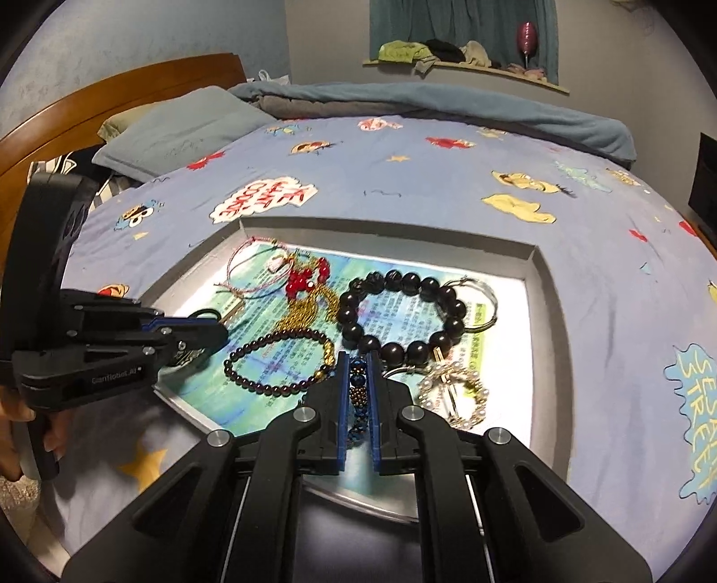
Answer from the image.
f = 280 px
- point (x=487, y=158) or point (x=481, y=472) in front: point (x=481, y=472)
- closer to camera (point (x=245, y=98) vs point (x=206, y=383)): point (x=206, y=383)
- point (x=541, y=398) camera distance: 117 mm
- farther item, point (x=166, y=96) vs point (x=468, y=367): point (x=166, y=96)
